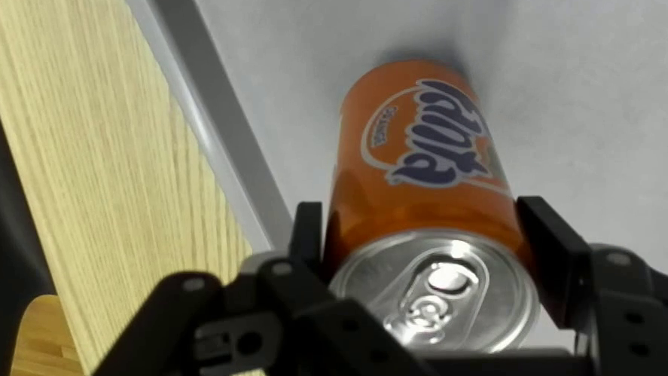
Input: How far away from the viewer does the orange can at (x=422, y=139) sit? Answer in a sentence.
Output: The orange can at (x=422, y=139) sits 15.8 centimeters from the camera.
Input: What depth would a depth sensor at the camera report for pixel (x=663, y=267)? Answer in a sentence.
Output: The distance between the lens and pixel (x=663, y=267) is 26.0 centimeters.
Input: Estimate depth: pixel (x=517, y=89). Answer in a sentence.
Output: From the lens, pixel (x=517, y=89) is about 22.4 centimeters away.
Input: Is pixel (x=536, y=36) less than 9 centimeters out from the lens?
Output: No.
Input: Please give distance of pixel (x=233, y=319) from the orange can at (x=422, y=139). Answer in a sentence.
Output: Measured point to point, pixel (x=233, y=319) and the orange can at (x=422, y=139) are 7.7 centimeters apart.
